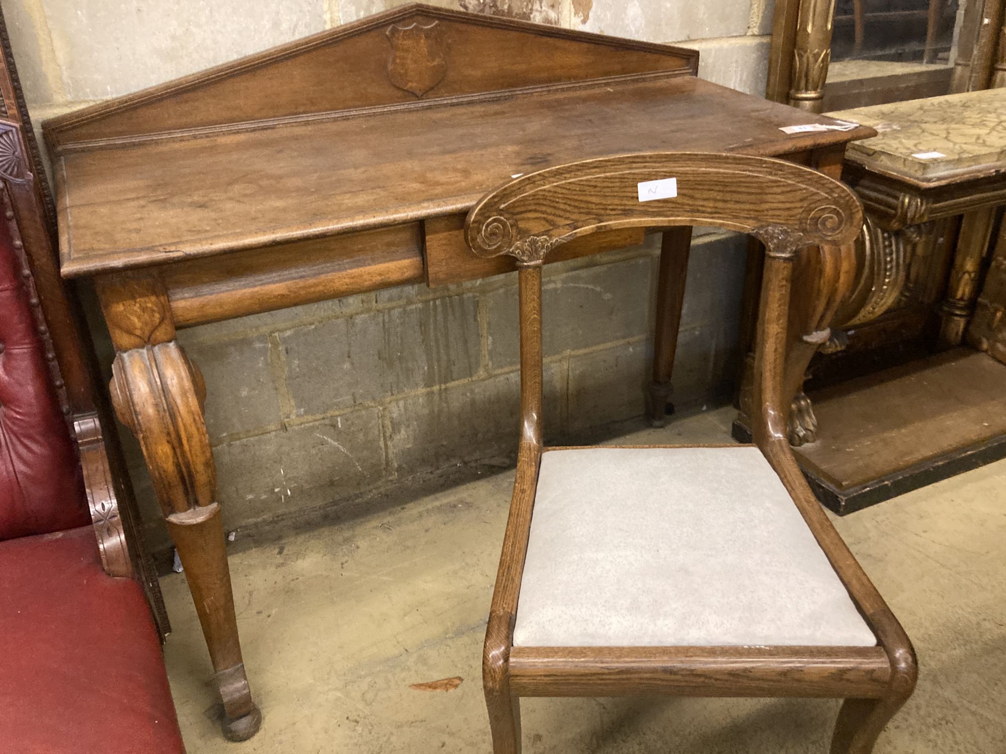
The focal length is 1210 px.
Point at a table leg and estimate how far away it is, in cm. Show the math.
Location: (180, 469)
Edges: (128, 272), (248, 735)
Size in the image = √((248 - 128)² + (735 - 272)²) = 478 px
Physical size ≈ 61.5 cm
Depth = focal length · physical size / size in the image = 1210 · 61.5 / 478 = 155.7 cm
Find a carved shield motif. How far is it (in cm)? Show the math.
Location: (416, 56)
Edges: (414, 93), (419, 21)
Size in the image = √((419 - 414)² + (93 - 21)²) = 72 px
Physical size ≈ 11.9 cm
Depth = focal length · physical size / size in the image = 1210 · 11.9 / 72 = 200.0 cm
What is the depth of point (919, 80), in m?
2.45
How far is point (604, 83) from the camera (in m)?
2.15
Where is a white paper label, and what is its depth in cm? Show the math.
Location: (819, 126)
Edges: (779, 129), (858, 124)
Size in the image = √((858 - 779)² + (129 - 124)²) = 79 px
Physical size ≈ 12.0 cm
Depth = focal length · physical size / size in the image = 1210 · 12.0 / 79 = 183.8 cm
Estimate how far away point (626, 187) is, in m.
1.65
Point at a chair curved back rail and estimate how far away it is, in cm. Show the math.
Location: (666, 203)
Edges: (470, 212), (853, 197)
Size in the image = √((853 - 470)² + (212 - 197)²) = 383 px
Physical size ≈ 51.8 cm
Depth = focal length · physical size / size in the image = 1210 · 51.8 / 383 = 163.7 cm
